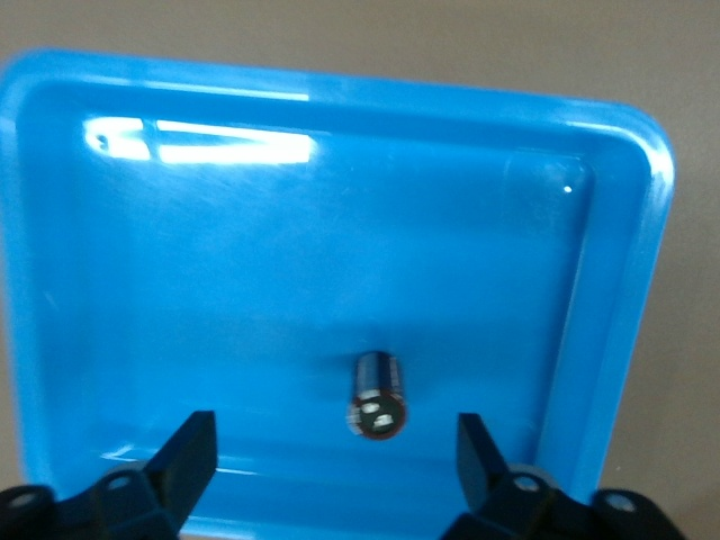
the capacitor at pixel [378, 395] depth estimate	21.9 centimeters
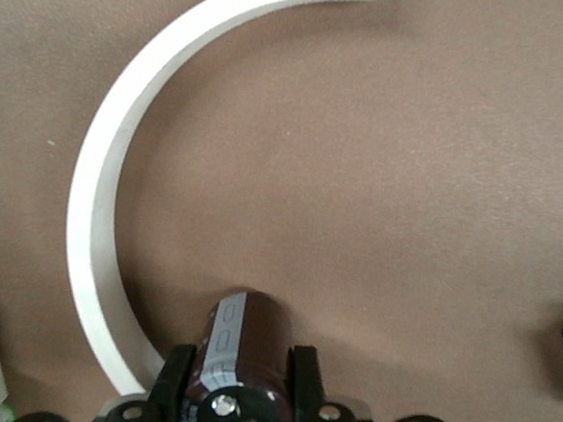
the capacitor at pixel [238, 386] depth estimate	11.9 centimeters
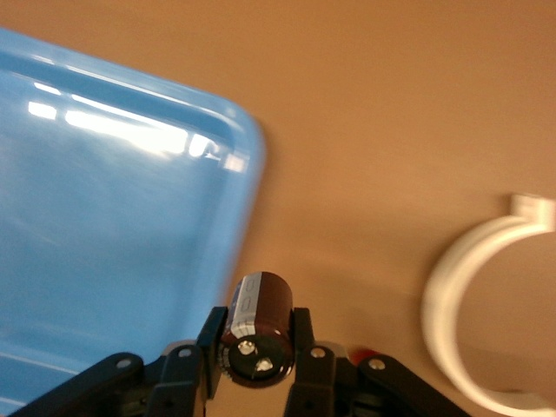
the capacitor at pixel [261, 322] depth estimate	12.1 centimeters
